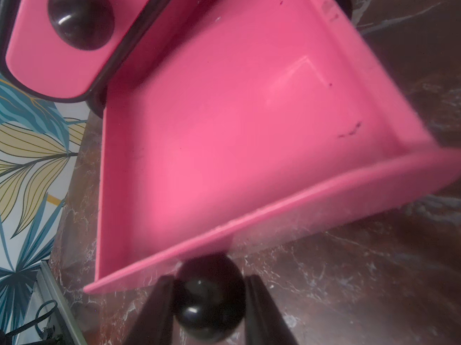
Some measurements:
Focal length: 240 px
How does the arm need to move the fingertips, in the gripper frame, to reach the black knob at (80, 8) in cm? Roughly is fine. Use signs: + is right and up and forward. (-6, 9, 6)
